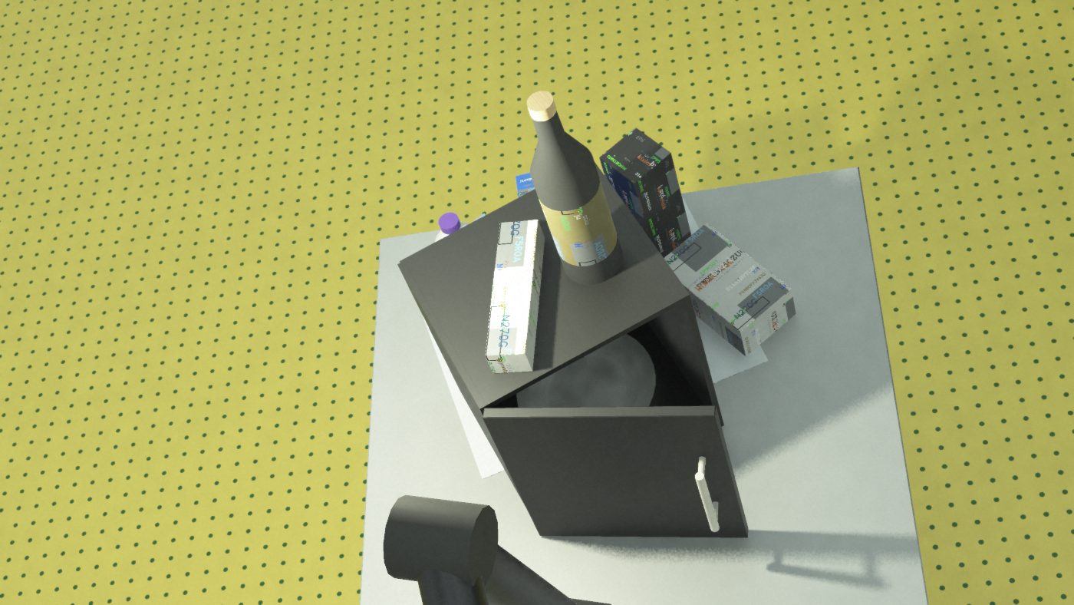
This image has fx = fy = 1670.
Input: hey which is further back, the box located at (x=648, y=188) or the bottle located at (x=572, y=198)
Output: box
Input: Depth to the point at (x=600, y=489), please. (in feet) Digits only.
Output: 6.9
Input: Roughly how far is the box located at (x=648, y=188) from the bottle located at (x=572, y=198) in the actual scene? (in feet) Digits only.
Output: 1.3
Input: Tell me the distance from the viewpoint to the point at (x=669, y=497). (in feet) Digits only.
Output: 6.9
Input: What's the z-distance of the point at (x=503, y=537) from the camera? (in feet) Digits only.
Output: 7.4
